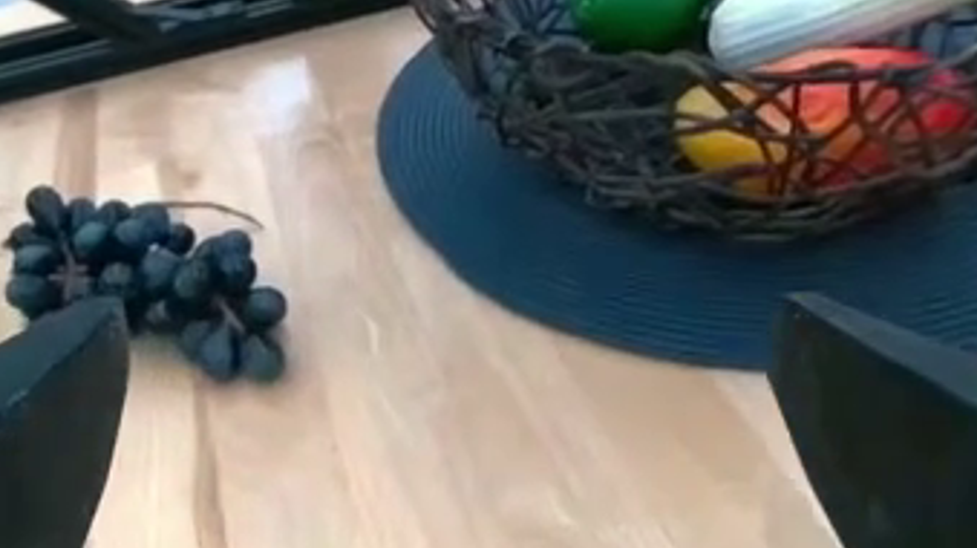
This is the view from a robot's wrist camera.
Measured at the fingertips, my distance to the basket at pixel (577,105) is 0.259 m.
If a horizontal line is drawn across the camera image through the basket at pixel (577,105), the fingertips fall below it.
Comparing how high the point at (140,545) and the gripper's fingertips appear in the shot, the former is lower.
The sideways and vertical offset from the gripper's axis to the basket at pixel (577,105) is 0.074 m right and 0.045 m down.
